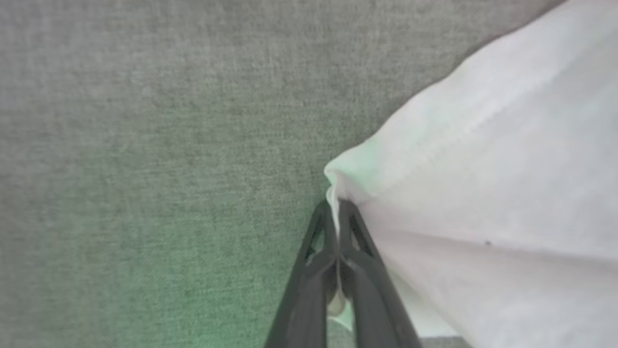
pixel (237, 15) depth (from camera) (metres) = 0.095
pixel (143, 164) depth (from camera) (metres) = 0.102
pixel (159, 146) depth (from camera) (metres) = 0.101
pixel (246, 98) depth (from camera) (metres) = 0.099
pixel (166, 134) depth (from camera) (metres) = 0.101
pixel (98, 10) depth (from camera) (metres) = 0.096
